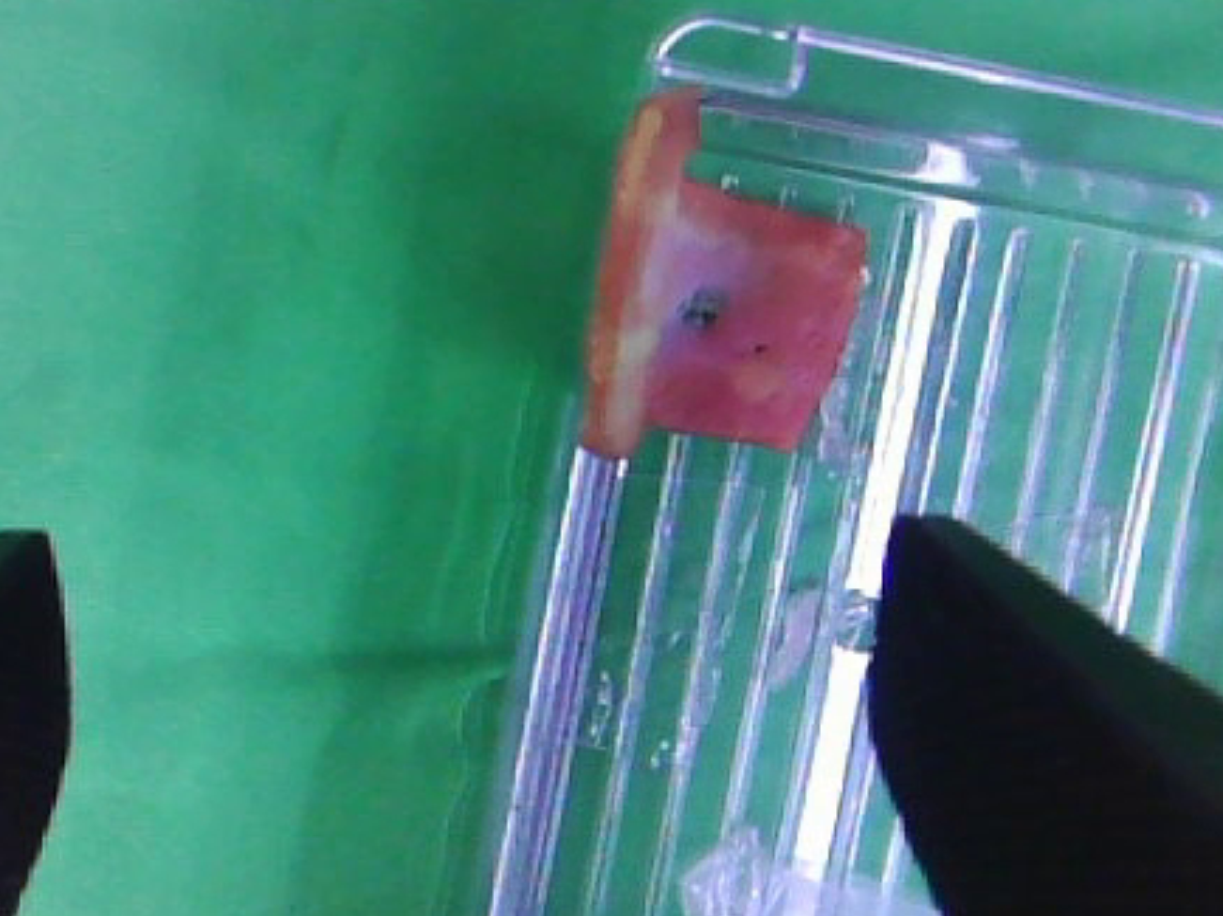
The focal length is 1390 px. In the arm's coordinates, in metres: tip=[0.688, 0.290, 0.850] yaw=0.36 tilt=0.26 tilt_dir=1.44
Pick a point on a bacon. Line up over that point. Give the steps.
Bacon: at (725, 336)
Going straight down, the gripper lands at: (361, 346)
Offset right in the image ≈ 0.064 m
Offset up in the image ≈ 0.002 m
Image right, in the arm's axes = (cos(yaw), sin(yaw)) = (cos(0.36), sin(0.36)) = (0.936, 0.352)
Image up, in the arm's axes = (-sin(yaw), cos(yaw)) = (-0.352, 0.936)
Move = offset right × image right + offset up × image up = 0.064 × (0.936, 0.352) + 0.002 × (-0.352, 0.936) = (0.059, 0.024) m
Target = tip + move = (0.688, 0.290) + (0.059, 0.024) = (0.747, 0.314) m
Distance to move = √(0.059² + 0.024²) = 0.064 m
Lined up to begin with (within 0.02 m)? 0.064 ≥ 0.02, so no
